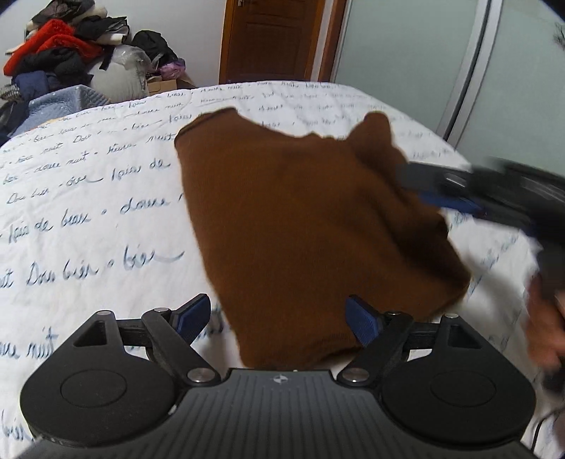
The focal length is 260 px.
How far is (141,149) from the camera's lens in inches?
11.16

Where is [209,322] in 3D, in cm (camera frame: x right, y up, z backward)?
(-4.1, -5.1, -14.8)

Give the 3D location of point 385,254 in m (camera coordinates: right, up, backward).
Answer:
(0.078, -0.012, -0.183)

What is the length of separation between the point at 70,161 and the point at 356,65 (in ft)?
4.21

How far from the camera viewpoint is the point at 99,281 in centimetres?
15.7

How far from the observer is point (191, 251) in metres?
0.19

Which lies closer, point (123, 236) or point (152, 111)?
point (123, 236)

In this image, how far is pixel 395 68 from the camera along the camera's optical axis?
2.818 ft

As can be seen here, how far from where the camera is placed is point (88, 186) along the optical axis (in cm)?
22.6

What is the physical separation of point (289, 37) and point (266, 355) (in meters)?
2.58

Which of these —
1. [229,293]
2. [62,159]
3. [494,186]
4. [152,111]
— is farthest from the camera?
[152,111]

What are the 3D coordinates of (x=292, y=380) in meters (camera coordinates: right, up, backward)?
(0.003, -0.036, -0.060)

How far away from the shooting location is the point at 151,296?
0.519ft

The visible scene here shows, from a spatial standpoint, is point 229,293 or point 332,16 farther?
point 332,16

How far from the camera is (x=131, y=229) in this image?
0.20 metres

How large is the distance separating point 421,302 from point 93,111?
589mm

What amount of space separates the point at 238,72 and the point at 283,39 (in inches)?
20.67

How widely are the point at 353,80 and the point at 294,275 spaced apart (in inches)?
51.74

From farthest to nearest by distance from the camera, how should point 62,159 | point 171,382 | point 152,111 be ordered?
point 152,111, point 62,159, point 171,382

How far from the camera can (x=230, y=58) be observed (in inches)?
72.66

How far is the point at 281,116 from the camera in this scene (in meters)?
0.39

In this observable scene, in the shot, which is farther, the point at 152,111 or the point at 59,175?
the point at 152,111

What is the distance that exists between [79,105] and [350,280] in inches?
33.70
